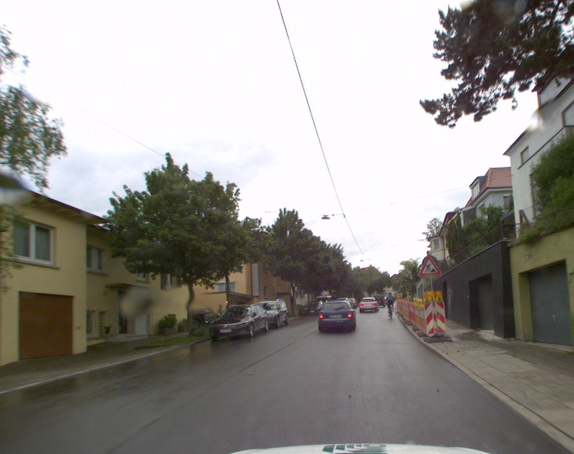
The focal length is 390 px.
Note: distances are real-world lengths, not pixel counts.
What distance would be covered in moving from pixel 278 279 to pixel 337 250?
1631 cm

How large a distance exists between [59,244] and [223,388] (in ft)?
41.9

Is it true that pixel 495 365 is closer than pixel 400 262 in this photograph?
Yes

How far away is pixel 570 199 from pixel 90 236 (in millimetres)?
19325

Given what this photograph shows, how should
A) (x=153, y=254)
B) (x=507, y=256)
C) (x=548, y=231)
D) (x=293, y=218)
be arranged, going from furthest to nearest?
(x=293, y=218), (x=153, y=254), (x=507, y=256), (x=548, y=231)

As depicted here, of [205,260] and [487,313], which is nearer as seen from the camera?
[487,313]

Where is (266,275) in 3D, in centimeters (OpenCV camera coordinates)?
(-197, 536, 4275)

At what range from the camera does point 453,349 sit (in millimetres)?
9457

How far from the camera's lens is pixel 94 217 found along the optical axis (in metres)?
17.9

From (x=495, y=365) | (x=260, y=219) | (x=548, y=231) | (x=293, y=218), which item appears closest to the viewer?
(x=495, y=365)

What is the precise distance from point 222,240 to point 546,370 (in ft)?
47.3

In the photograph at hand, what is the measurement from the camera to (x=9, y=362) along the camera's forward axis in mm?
13686

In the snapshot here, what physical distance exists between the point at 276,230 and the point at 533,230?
3096 cm

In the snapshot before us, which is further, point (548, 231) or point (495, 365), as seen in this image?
point (548, 231)

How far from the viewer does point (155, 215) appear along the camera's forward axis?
19682 mm

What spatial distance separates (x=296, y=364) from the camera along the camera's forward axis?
28.5 feet

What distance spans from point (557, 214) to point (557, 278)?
168 centimetres

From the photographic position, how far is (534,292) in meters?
10.5

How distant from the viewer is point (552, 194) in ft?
28.9

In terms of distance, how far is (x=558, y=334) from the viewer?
8.97 m

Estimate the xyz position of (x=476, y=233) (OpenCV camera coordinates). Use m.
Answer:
(16.09, 0.43, 31.18)

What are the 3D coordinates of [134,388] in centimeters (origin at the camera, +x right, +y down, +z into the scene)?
(-281, 300, 743)

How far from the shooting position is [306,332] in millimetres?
17174
